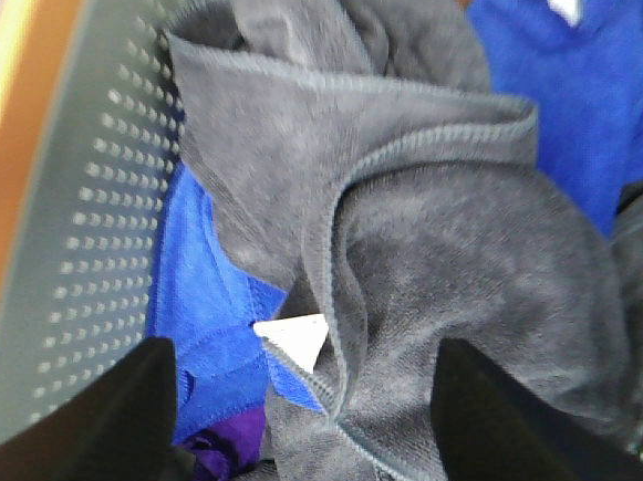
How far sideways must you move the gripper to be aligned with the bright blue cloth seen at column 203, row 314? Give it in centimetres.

5.4cm to the left

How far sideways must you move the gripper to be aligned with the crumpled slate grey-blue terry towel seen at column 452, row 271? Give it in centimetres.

5.7cm to the right

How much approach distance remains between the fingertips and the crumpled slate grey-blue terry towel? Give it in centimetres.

8.7cm

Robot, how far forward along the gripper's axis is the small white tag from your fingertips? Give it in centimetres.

6.9cm

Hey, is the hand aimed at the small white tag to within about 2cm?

no

